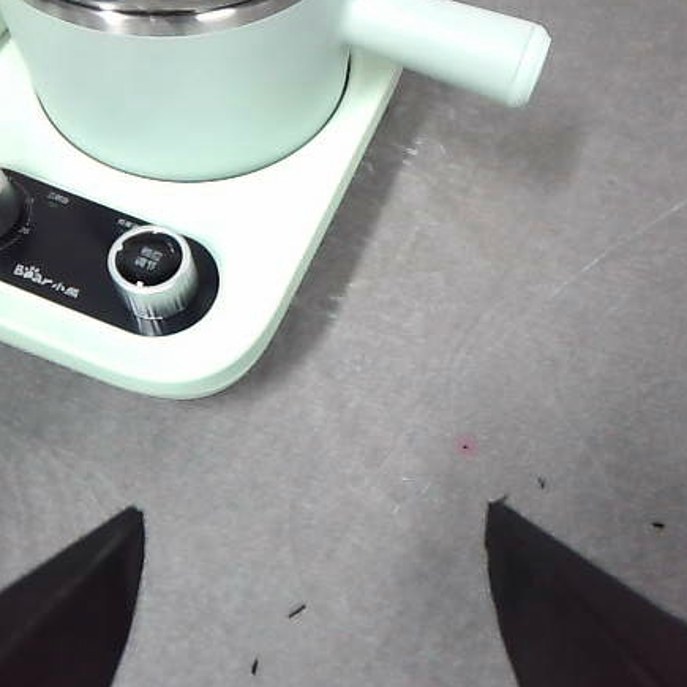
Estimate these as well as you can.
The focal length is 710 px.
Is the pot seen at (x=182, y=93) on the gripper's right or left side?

left

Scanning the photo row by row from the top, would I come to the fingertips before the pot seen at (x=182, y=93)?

no

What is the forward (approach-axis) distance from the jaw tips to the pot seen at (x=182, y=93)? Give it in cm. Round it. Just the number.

19

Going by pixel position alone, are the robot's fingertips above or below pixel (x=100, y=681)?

above

